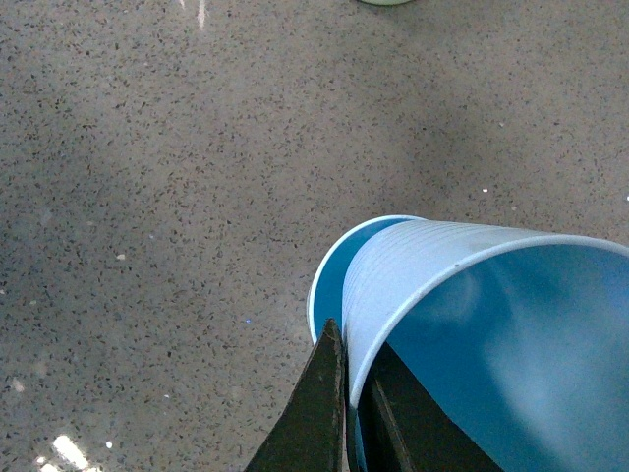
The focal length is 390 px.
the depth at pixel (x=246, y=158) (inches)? Roughly 8.8 in.
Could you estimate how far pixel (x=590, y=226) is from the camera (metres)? That's 0.257 m.
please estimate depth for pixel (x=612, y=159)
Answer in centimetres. Estimated at 26.9 cm.
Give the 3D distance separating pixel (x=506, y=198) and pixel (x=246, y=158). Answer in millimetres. I get 165 mm.
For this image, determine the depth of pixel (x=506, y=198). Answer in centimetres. That's 24.9 cm.
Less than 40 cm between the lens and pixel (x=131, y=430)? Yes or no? Yes
